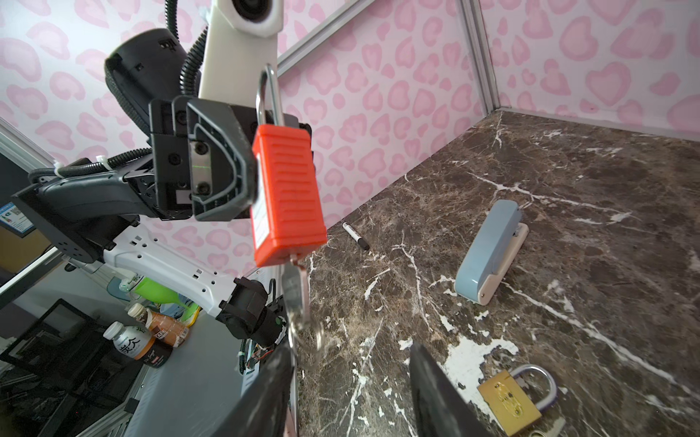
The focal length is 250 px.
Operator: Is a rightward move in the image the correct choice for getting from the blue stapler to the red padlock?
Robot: No
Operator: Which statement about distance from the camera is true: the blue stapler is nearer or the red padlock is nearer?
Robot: The red padlock is nearer
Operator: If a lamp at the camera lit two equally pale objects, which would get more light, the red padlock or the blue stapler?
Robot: The red padlock
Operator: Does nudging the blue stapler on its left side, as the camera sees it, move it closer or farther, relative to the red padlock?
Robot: Farther
